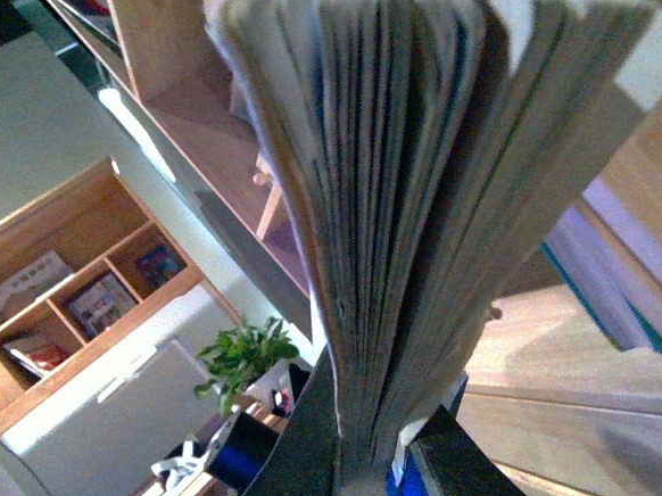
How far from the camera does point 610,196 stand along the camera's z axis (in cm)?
24.2

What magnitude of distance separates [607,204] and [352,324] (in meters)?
0.23

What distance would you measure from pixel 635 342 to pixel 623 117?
1.185 ft

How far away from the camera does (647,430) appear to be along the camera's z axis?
33.7 centimetres

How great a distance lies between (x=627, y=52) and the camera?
0.185 feet

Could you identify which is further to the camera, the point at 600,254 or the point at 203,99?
the point at 203,99

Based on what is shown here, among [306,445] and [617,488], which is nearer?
[306,445]

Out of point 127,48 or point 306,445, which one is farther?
point 127,48

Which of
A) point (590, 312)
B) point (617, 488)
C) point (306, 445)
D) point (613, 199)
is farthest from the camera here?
point (617, 488)

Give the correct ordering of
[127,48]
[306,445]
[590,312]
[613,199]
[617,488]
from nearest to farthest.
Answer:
[306,445]
[613,199]
[590,312]
[617,488]
[127,48]

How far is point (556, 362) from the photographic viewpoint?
0.42 metres

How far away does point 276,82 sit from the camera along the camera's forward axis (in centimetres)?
5.7

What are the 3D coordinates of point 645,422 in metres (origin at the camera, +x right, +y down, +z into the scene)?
(0.231, 0.128, 0.332)

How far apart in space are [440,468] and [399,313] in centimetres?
2.3

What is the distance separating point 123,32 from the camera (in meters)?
0.65

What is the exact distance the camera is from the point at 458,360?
0.241 ft

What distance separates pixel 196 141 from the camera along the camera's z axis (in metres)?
0.83

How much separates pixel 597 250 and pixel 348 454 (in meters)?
0.24

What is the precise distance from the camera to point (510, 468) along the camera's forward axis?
610 mm

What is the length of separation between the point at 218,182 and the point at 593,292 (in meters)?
0.65

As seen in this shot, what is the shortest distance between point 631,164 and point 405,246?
24.5 centimetres

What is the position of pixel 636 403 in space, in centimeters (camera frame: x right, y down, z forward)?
(21.9, 11.2, 32.5)

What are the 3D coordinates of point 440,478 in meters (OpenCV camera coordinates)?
(0.015, 0.032, 0.063)
